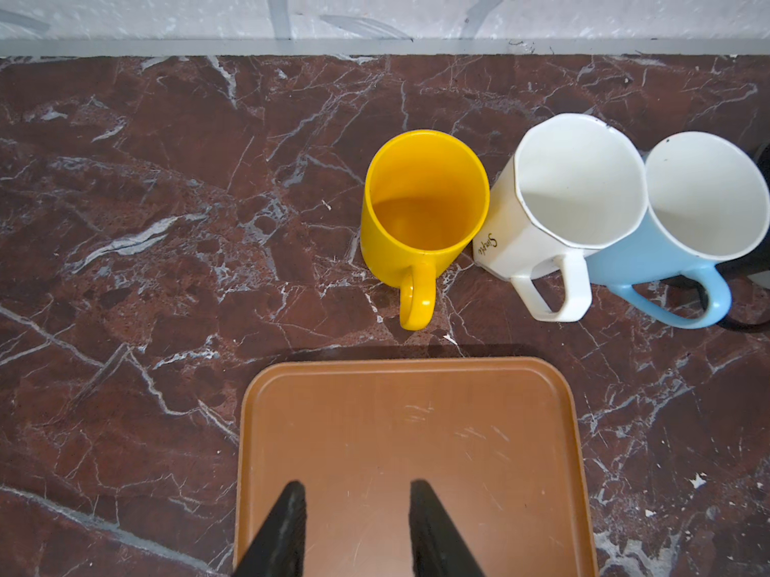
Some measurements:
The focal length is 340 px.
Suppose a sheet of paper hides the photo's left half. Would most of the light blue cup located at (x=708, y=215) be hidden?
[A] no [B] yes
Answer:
[A]
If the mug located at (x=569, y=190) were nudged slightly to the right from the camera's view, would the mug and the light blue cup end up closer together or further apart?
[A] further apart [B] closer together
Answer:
[B]
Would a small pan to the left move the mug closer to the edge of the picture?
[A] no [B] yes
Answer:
[B]
